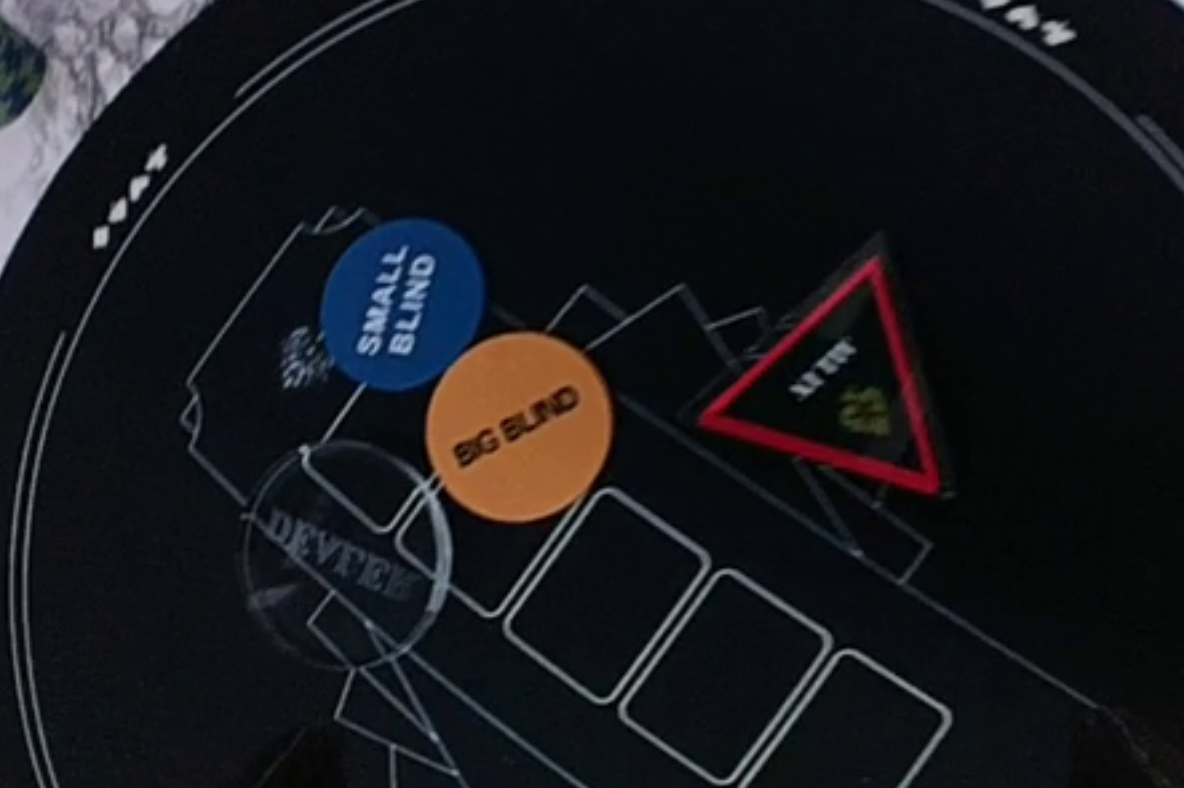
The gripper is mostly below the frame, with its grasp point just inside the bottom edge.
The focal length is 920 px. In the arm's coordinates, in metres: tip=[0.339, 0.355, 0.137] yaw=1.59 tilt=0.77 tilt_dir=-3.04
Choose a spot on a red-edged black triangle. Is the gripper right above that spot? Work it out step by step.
Red-edged black triangle: at (835, 396)
Spot straight below the gripper: (748, 689)
Error right in the picture: about 0.022 m
Error up in the picture: about 0.071 m
Picture right, in the arm's axes = (cos(yaw), sin(yaw)) = (cos(1.59), sin(1.59)) = (-0.019, 1.000)
Picture up, in the arm's axes = (-sin(yaw), cos(yaw)) = (-1.000, -0.019)
Move = error right * picture right + error up * picture up = 0.022 * (-0.019, 1.000) + 0.071 * (-1.000, -0.019) = (-0.071, 0.021) m
New position = tip + move = (0.339, 0.355) + (-0.071, 0.021) = (0.268, 0.376) m
Length of the move = sqrt((-0.071)^2 + 0.021^2) = 0.074 m
Lined up (within 0.02 m)? 0.074 >= 0.02, so no
